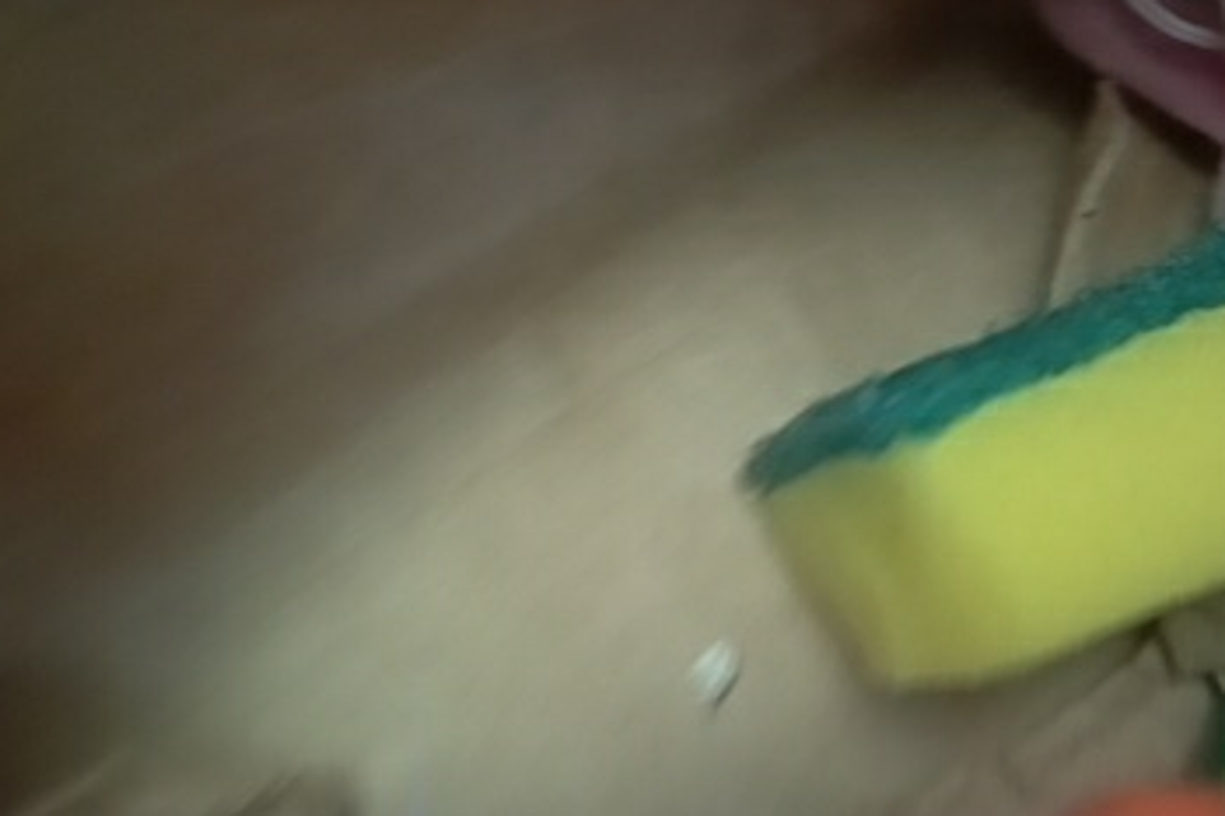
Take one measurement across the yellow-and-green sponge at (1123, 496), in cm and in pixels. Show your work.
Real size ~ 2.9 cm
Edge pixels: (1041, 316), (1172, 603)
Apparent size = sqrt((1172 - 1041)**2 + (603 - 316)**2) = 315 px
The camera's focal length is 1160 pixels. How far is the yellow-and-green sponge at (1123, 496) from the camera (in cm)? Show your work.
Depth = focal length * real size / apparent size = 1160 * 2.9 / 315 = 10.7 cm
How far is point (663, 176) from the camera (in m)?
0.142
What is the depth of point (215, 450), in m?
0.136
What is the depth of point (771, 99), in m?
0.142
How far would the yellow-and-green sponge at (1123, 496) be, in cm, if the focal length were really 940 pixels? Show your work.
Depth = focal length * real size / apparent size = 940 * 2.9 / 315 = 8.7 cm
